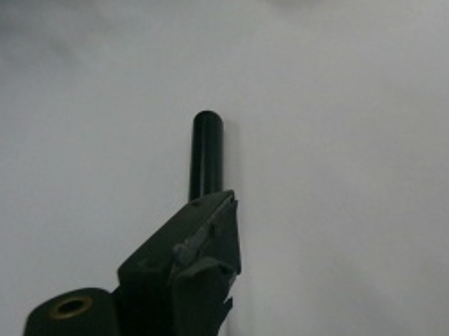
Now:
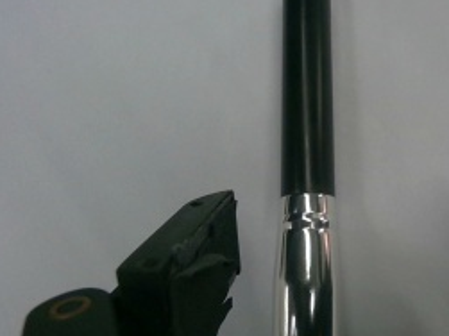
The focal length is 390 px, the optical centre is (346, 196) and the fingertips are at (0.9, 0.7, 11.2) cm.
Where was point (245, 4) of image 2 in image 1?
[171, 136]
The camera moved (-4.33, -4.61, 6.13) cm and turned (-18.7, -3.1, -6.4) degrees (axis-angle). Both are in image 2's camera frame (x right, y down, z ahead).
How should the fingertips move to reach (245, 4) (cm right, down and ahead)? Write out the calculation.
In image 1: (171, 136)
Lens distortion: small
Without the rotation = (171, 136) rotated by (18.7, 3.1, 6.4) degrees = (193, -24)
Disparity in x = 193 - 245 = -52 px
Pixels from centre = 193 - 346 = -153 px
Depth = (focal length * move right - pixels from centre * move ahead) / disparity = (390 * (-4.33) - (-153) * 6.13) / (-52) = (-1688.7 - (-937.89)) / (-52) = -750.81 / (-52) = 14.4 cm
Right of the camera = (x - centre x) * depth / focal length = (245 - 346) * 14.4 / 390 = -3.7 cm
Down from the camera = (y - centre y) * depth / focal length = (4 - 196) * 14.4 / 390 = -7.1 cm
From the fingertips = (right, down, depth) - fingertips = (-3.7, -7.1, 14.4) - (0.9, 0.7, 11.2) = (-4.6, -7.8, 3.2) cm
Is that point where the fingertips would close? no
